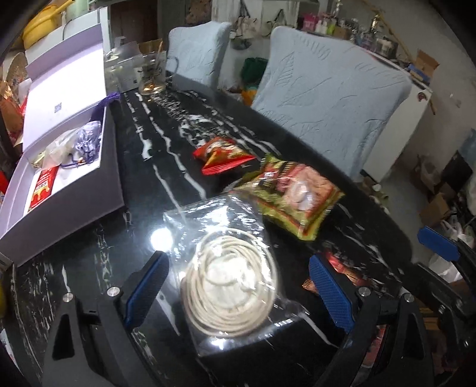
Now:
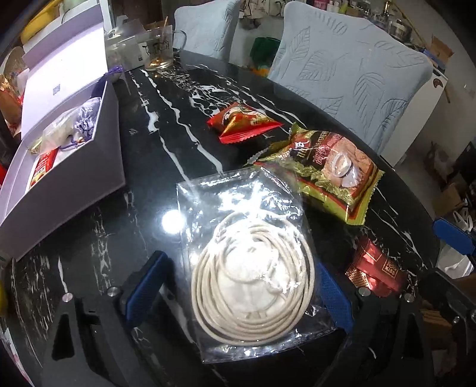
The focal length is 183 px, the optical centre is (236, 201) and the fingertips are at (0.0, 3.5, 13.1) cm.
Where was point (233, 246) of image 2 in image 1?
[212, 258]
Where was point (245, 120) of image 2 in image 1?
[223, 154]
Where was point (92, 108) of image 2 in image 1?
[92, 132]
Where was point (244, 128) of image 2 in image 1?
[223, 161]
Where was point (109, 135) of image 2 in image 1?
[109, 161]
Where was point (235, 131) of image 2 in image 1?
[215, 164]
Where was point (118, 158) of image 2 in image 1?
[117, 181]
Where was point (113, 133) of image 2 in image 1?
[112, 158]
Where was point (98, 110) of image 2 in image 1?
[98, 135]
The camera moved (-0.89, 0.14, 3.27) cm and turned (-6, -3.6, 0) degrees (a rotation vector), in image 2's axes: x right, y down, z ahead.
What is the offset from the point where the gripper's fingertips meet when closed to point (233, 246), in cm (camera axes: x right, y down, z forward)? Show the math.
Same point in image 1: (212, 258)
Lens distortion: small
With the camera's turn undone = (212, 258) rotated by (6, 3.6, 0) degrees = (224, 237)
Disparity in x = 224 - 233 = -9 px, too small to triangulate
Estimated depth ≈ 10.3 cm
Right of the camera = (x - centre x) × depth / focal length = (233 - 236) × 10.3 / 183 = -0.2 cm
Down from the camera = (y - centre y) × depth / focal length = (246 - 201) × 10.3 / 183 = 2.5 cm
From the fingertips = (right, down, depth) - fingertips = (-0.2, 2.5, 10.3) - (0.0, 3.5, 13.1) = (-0.2, -1.0, -2.8) cm
Would closing now pinch that exact spot? maybe
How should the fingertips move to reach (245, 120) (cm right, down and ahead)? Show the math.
Same point in image 1: (223, 154)
Lens distortion: too large to triangulate
Estimated depth ≈ 13.6 cm
Right of the camera ≈ 0.7 cm
Down from the camera ≈ -6.4 cm
From the fingertips = (right, down, depth) - fingertips = (0.7, -6.4, 13.6) - (0.0, 3.5, 13.1) = (0.7, -9.9, 0.5) cm
Would closing now pinch that exact spot? no
